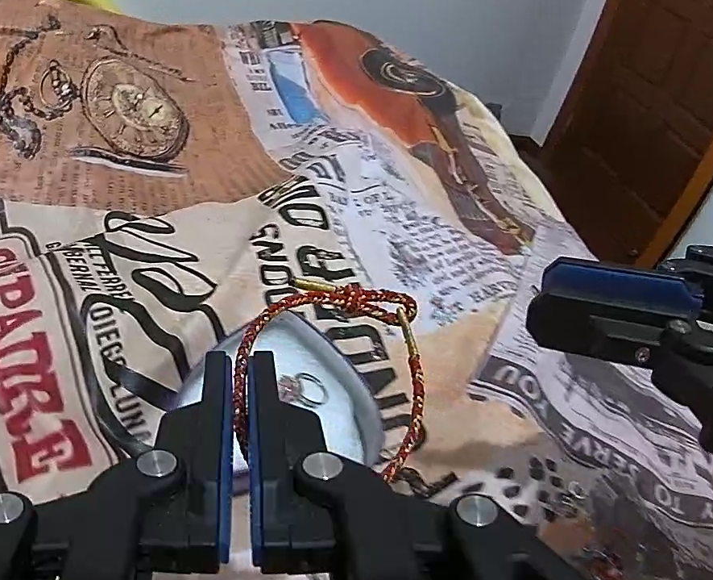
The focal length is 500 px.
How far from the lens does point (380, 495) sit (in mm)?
77

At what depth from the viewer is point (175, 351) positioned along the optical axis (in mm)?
249

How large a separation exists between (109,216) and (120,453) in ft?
0.826

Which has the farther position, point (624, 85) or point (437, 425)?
point (624, 85)

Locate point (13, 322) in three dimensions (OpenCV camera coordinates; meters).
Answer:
(-0.173, 0.021, 0.209)

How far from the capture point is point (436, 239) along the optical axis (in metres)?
0.393

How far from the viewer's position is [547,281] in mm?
166

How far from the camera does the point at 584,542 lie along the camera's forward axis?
0.706 feet

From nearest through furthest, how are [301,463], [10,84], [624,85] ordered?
[301,463] → [10,84] → [624,85]

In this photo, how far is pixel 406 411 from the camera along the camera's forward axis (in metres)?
0.287

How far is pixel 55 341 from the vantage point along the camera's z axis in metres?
0.217

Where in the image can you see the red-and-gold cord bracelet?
[326,361]

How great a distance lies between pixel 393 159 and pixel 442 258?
166 mm

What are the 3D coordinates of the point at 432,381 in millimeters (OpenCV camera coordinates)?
(48, 56, 300)

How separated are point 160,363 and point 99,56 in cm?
38.4

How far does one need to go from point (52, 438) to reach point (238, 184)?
0.346m

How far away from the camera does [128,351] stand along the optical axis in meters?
0.236

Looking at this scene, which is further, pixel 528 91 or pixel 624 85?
pixel 528 91
